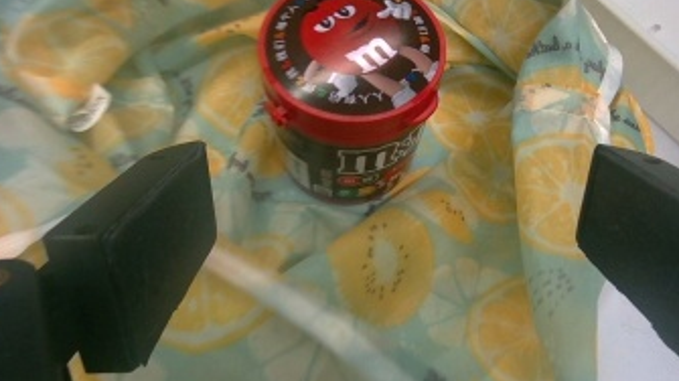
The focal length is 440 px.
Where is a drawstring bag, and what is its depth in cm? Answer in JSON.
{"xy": [398, 307], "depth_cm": 16.4}
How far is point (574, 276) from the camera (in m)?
0.137
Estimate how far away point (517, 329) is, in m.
0.156
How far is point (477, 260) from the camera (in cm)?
18.1
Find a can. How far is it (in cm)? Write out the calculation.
Pixel: (349, 33)
Edges: (266, 88), (436, 88)
Apparent size = 436 - 266 = 170 px
True size: about 5.4 cm
Distance = focal length * true size / apparent size = 440 * 5.4 / 170 = 14.0 cm
